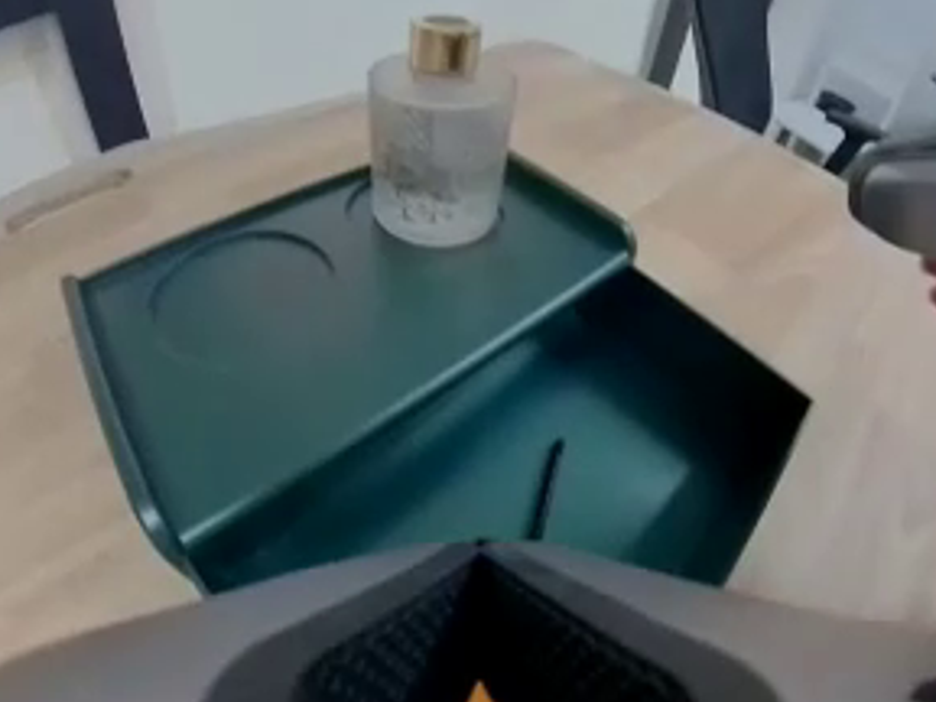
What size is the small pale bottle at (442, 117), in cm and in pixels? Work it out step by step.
Physical size: about 9.9 cm
Edge pixels: (442, 17), (442, 245)
Size in pixels = 245 - 17 = 228 px
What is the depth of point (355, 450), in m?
0.16
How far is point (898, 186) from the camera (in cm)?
10.6
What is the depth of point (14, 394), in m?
0.22
